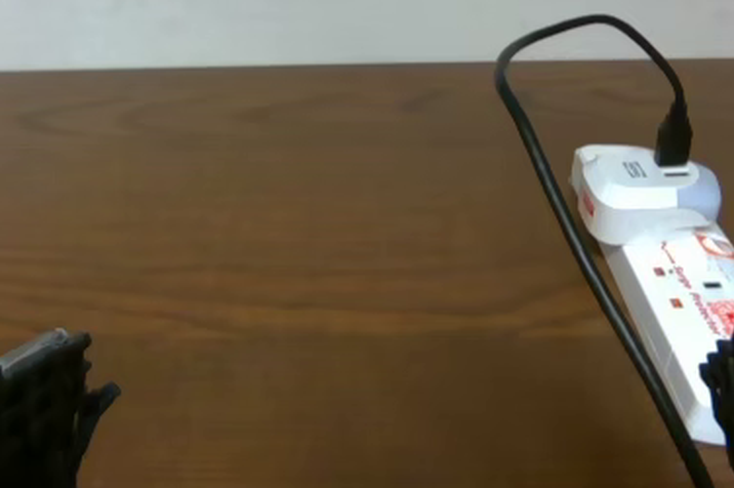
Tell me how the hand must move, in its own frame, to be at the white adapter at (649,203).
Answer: Right: 13.7 centimeters; down: 9.0 centimeters; forward: 22.5 centimeters
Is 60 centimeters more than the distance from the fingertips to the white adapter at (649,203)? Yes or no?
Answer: Yes
